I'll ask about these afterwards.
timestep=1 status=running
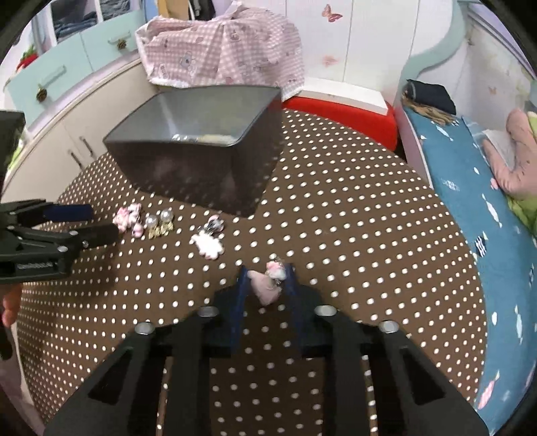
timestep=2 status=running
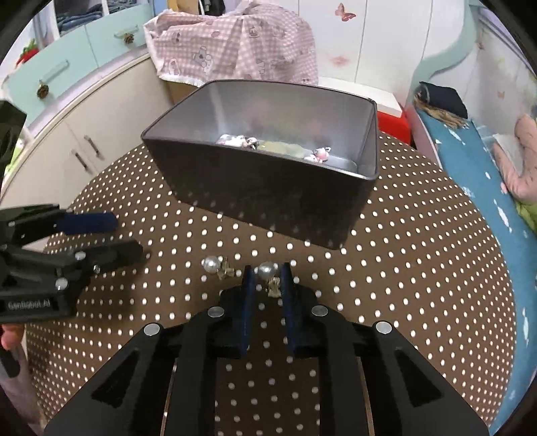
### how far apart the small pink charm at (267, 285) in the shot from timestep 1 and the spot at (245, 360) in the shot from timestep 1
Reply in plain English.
Around 0.051 m, point to point.

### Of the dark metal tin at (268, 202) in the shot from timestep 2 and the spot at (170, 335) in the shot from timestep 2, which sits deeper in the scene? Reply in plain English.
The dark metal tin at (268, 202) in the shot from timestep 2 is more distant.

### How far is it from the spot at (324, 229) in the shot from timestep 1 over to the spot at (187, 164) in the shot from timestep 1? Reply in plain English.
About 0.110 m.

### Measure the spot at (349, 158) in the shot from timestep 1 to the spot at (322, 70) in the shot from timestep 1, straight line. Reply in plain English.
Close to 1.343 m.

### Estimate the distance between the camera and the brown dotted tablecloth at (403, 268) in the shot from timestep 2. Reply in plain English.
Close to 0.124 m.

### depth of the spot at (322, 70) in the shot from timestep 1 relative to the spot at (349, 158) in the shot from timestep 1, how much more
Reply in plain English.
My estimate is 0.886 m.

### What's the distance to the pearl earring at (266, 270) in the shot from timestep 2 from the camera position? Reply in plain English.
Depth: 0.130 m.

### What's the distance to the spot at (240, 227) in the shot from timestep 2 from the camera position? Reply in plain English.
I'd say 0.152 m.

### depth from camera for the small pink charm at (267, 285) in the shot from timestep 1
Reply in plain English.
About 0.124 m from the camera.

